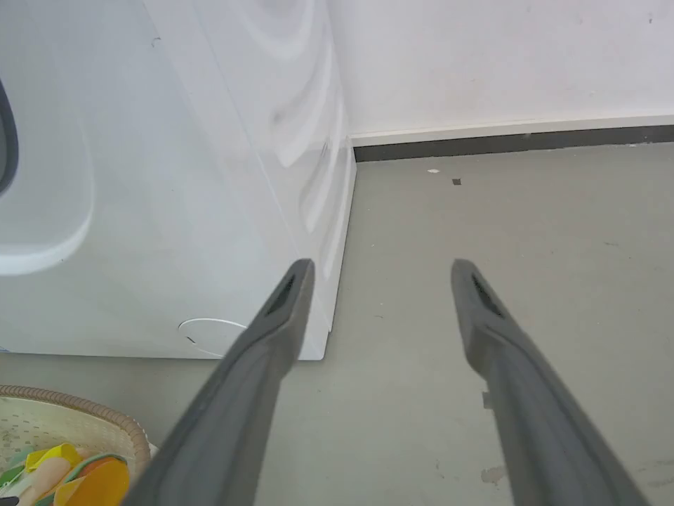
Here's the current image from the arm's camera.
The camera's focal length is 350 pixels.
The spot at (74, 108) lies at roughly 9.0 in from the camera.
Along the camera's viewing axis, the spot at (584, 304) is 18.7 in out.
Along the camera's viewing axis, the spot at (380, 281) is 22.9 in out.
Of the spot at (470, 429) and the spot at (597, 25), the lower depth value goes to the spot at (470, 429).
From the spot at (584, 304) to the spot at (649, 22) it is 20.3 in.
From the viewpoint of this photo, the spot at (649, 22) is 20.5 in away.
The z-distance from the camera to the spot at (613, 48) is 22.0 in.
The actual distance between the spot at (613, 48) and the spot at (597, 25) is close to 2.3 in.
